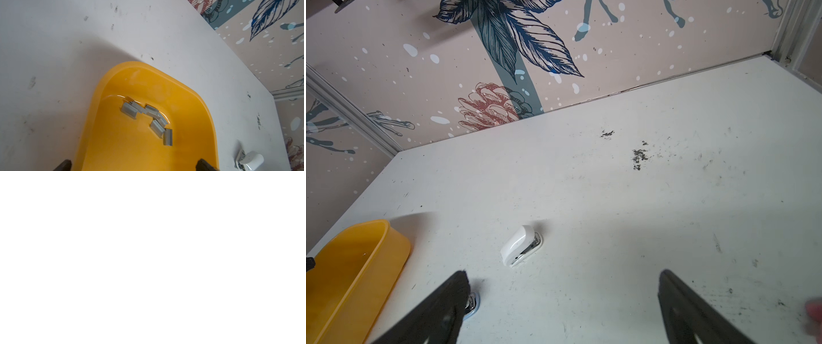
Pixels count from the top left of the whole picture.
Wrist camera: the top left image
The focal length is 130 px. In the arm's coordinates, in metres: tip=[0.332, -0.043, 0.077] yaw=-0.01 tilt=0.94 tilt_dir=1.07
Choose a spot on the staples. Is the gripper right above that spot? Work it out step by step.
Staples: at (157, 128)
Going straight down, the gripper lands at: (102, 157)
Offset right in the image ≈ 0.076 m
Offset up in the image ≈ 0.032 m
Image right, in the arm's axes = (cos(yaw), sin(yaw)) = (cos(-0.01), sin(-0.01)) = (1.000, -0.010)
Image up, in the arm's axes = (-sin(yaw), cos(yaw)) = (0.010, 1.000)
Move = offset right * image right + offset up * image up = 0.076 * (1.000, -0.010) + 0.032 * (0.010, 1.000) = (0.076, 0.031) m
Goal = tip + move = (0.332, -0.043) + (0.076, 0.031) = (0.408, -0.012) m
Distance to move = sqrt(0.076^2 + 0.031^2) = 0.082 m
Lined up (within 0.02 m)? 0.082 >= 0.02, so no
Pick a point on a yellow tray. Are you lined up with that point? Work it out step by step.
Yellow tray: at (148, 67)
Going straight down, the gripper lands at: (102, 157)
Offset right in the image ≈ 0.019 m
Offset up in the image ≈ 0.082 m
Image right, in the arm's axes = (cos(yaw), sin(yaw)) = (cos(-0.01), sin(-0.01)) = (1.000, -0.010)
Image up, in the arm's axes = (-sin(yaw), cos(yaw)) = (0.010, 1.000)
Move = offset right * image right + offset up * image up = 0.019 * (1.000, -0.010) + 0.082 * (0.010, 1.000) = (0.020, 0.082) m
Goal = tip + move = (0.332, -0.043) + (0.020, 0.082) = (0.352, 0.039) m
Distance to move = sqrt(0.020^2 + 0.082^2) = 0.084 m
Lined up (within 0.02 m)? 0.084 >= 0.02, so no
